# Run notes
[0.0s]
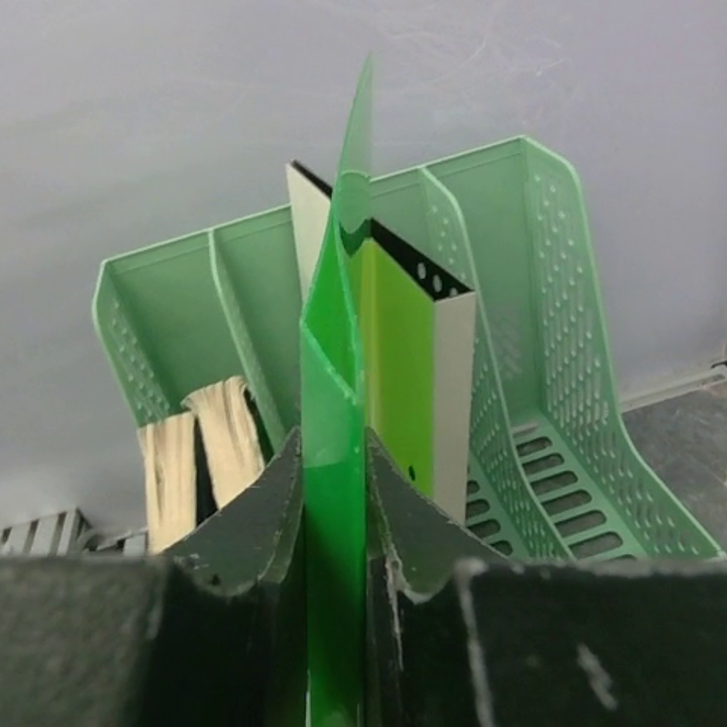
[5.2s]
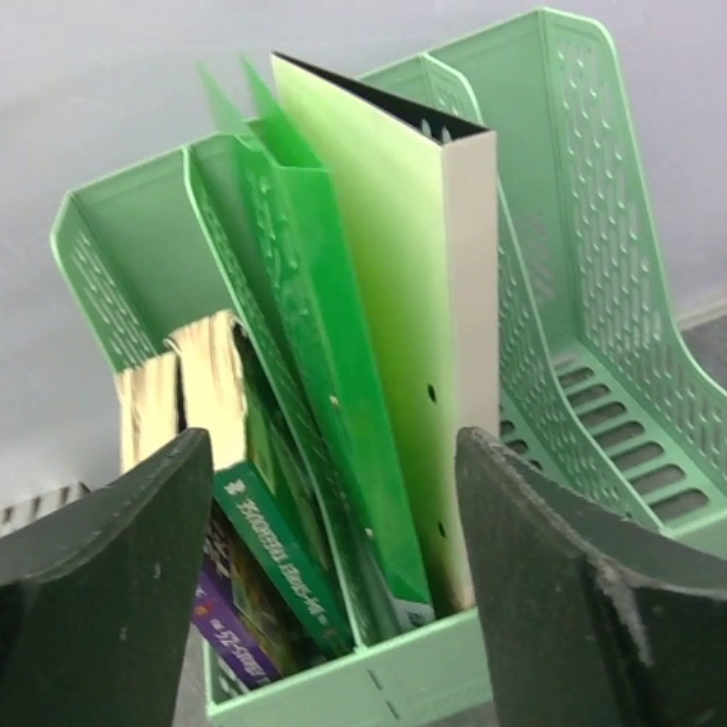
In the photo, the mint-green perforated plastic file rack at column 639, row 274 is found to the right of the gripper.
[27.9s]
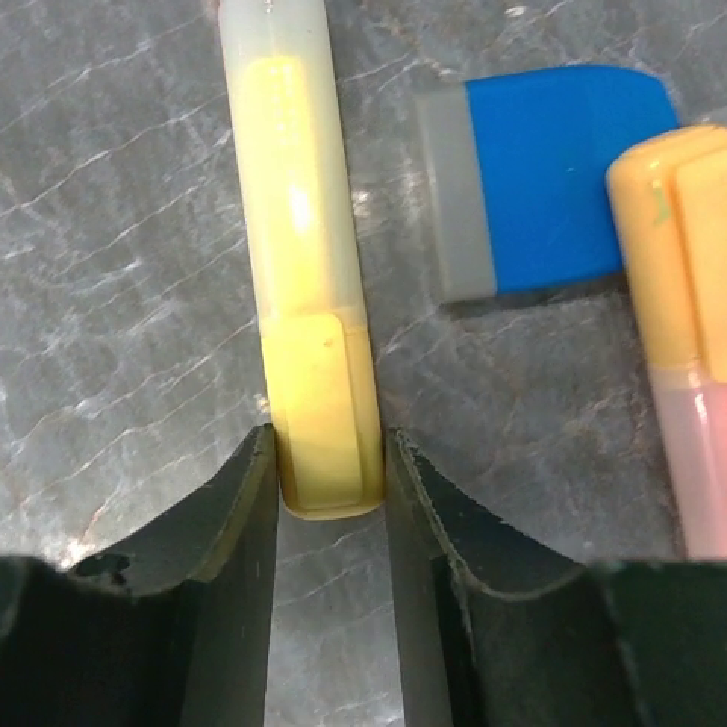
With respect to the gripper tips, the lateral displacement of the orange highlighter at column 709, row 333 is 0.068 m right.
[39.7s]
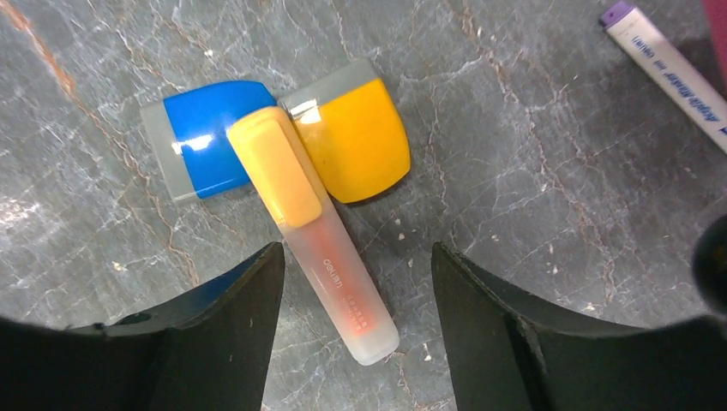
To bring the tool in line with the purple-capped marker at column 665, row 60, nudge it right.
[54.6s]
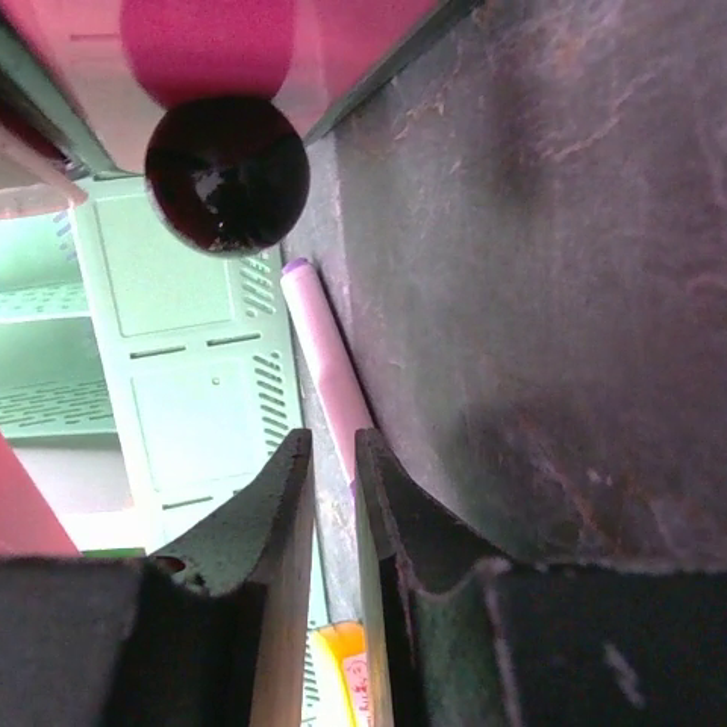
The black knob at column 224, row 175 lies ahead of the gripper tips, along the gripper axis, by 0.018 m.
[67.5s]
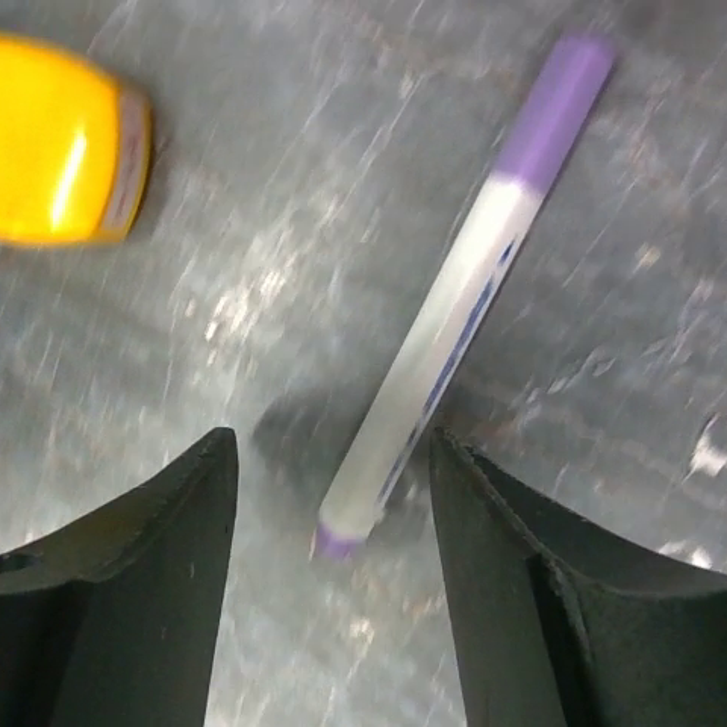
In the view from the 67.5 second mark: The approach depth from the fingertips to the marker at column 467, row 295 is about 0.022 m.
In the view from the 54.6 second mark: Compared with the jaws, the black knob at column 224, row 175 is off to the left.
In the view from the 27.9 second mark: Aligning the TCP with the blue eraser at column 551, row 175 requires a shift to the right.
